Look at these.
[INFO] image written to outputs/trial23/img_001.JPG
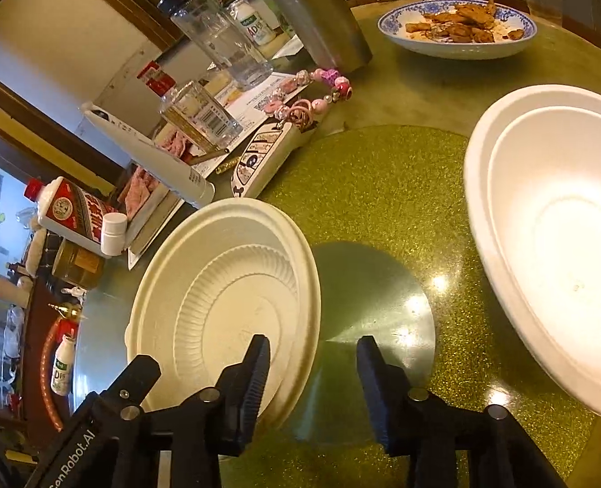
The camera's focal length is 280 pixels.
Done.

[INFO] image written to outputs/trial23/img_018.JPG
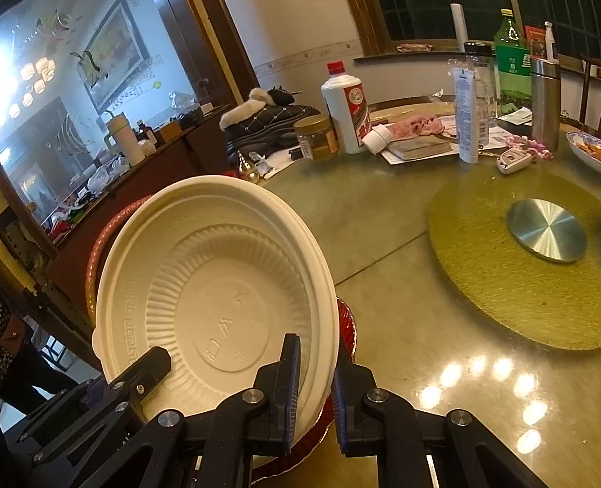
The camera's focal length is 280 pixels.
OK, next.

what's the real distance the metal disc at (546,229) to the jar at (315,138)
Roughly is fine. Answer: approx. 407 mm
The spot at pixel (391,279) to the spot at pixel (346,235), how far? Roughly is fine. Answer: approx. 100 mm
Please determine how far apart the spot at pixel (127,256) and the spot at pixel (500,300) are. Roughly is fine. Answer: approx. 304 mm
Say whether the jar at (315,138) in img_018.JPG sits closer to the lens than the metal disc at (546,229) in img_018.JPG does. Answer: no
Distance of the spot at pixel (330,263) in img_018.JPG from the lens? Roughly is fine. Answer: approx. 344 mm
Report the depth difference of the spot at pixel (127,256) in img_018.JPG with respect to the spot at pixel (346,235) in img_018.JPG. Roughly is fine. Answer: approx. -230 mm
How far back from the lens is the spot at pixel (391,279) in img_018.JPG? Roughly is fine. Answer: approx. 296 mm
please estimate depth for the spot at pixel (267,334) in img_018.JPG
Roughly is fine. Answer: approx. 146 mm
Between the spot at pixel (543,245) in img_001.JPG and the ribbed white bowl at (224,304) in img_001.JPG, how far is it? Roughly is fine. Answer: approx. 203 mm
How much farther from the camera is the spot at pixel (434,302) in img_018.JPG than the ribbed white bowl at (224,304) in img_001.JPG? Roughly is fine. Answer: 69 mm
